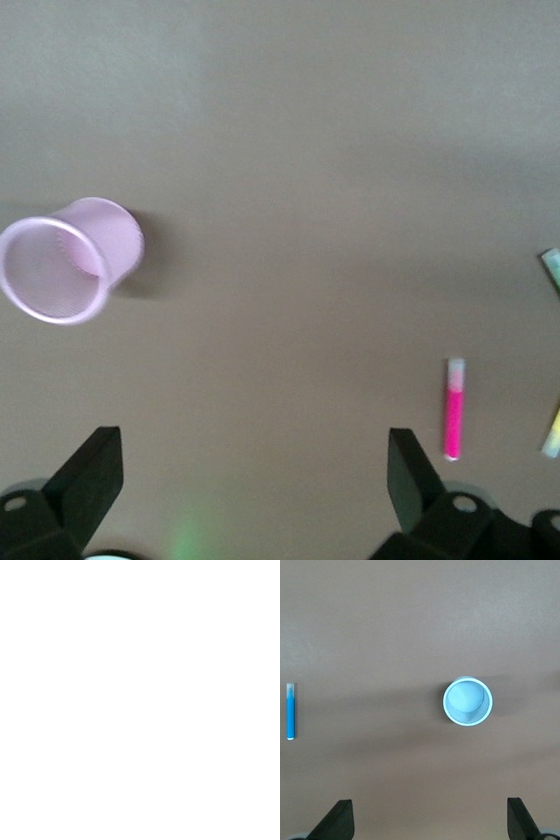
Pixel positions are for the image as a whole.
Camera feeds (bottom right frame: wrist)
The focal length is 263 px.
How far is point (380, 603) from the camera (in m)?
0.540
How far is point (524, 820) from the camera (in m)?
0.122
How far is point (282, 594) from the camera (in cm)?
54.3
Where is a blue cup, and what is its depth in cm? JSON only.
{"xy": [466, 701], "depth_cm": 57.4}
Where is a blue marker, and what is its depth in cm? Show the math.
Position in the image: (289, 711)
Edges: (290, 683), (290, 740)
Span in pixels = 740 - 683 = 57 px
Real span ≈ 13.1 cm
Distance = focal length * real span / span in pixels = 263 * 13.1 / 57 = 60.4 cm
